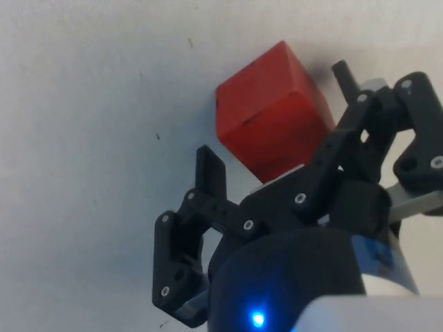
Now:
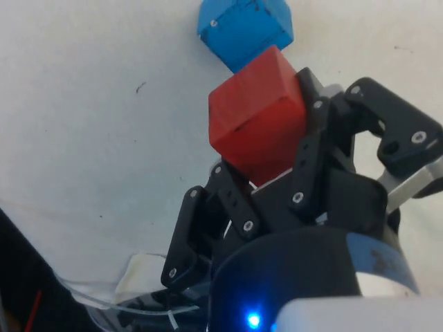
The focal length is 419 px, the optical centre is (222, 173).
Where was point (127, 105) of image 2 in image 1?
out of view
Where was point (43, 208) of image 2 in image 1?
out of view
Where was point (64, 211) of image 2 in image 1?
out of view
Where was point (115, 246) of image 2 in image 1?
out of view
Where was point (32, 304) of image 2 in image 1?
out of view
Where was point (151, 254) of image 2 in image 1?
out of view
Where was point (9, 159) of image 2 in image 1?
out of view
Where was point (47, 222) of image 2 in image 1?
out of view
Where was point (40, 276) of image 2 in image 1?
out of view
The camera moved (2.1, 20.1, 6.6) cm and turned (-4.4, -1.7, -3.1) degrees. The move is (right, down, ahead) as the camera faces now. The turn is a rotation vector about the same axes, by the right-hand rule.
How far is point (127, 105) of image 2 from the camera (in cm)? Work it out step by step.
Same point in image 1: out of view, so can't triangulate
Estimated depth ≈ 40.8 cm
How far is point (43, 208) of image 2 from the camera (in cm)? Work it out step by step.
Same point in image 1: out of view, so can't triangulate
Estimated depth ≈ 53.0 cm
